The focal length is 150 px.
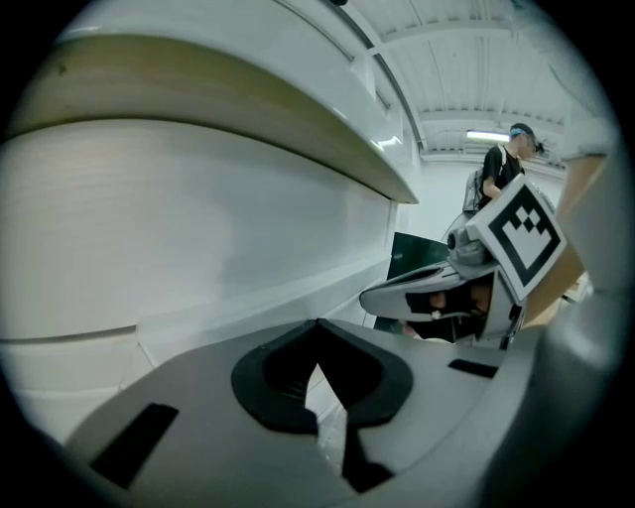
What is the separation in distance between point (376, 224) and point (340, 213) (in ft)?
0.289

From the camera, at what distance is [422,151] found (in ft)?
8.284

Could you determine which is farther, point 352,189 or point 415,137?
point 415,137

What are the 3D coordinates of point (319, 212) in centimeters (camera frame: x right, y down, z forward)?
(0.3, -3.1, 11.6)

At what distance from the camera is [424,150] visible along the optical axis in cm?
250.4

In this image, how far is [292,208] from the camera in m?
0.101

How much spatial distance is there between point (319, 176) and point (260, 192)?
0.050m

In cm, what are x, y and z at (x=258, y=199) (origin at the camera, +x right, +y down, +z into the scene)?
(-3.4, -3.1, 8.4)

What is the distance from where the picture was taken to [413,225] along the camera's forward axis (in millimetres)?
2688

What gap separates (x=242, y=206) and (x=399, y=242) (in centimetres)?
40.5

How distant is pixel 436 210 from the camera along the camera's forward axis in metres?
2.742

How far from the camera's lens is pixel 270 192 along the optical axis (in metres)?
0.089

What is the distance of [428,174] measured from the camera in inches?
106.52

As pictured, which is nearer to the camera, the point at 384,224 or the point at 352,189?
the point at 352,189

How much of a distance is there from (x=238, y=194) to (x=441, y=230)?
3.899 m

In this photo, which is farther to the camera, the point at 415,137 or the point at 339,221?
the point at 415,137

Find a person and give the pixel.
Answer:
(506, 170)

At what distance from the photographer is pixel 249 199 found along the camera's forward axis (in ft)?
0.263
